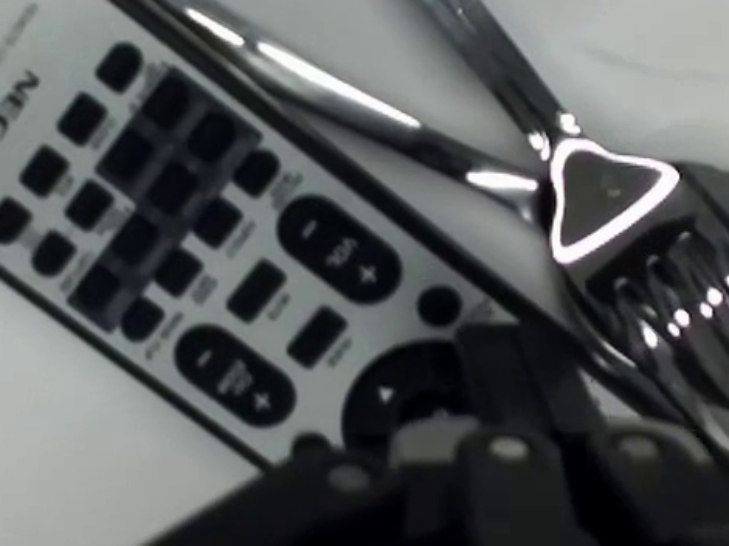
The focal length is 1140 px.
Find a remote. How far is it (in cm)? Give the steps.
Pixel: (96, 158)
Opposite edges: (111, 357), (287, 115)
Size in pixels = √((287 - 111)² + (357 - 115)²) = 299 px
Real size ≈ 4.6 cm
Depth = focal length · real size / size in pixels = 1140 · 4.6 / 299 = 17.5 cm
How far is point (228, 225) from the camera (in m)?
0.171
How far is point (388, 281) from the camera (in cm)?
17.6
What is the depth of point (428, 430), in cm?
14.4
